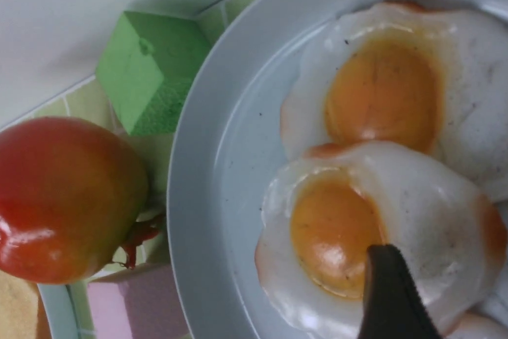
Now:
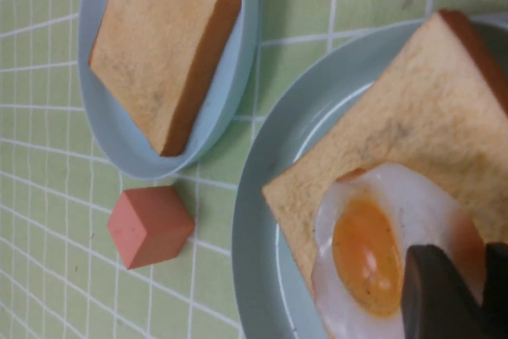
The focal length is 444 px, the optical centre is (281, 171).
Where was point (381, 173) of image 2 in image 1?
moved
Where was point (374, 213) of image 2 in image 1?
moved
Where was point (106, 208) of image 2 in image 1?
out of view
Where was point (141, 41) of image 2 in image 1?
[3, 323]
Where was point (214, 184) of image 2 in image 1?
out of view
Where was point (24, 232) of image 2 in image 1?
out of view
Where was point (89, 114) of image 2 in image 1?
out of view
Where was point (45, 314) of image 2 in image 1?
out of view
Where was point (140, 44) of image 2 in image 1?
[3, 325]
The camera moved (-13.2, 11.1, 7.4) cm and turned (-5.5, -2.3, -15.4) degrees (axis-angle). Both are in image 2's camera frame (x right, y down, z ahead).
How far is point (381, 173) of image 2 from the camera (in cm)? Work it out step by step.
Same point in image 1: it moved, so can't triangulate
Depth ≈ 14.3 cm
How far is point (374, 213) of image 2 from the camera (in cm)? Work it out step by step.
Same point in image 1: it moved, so can't triangulate
Depth ≈ 14.7 cm
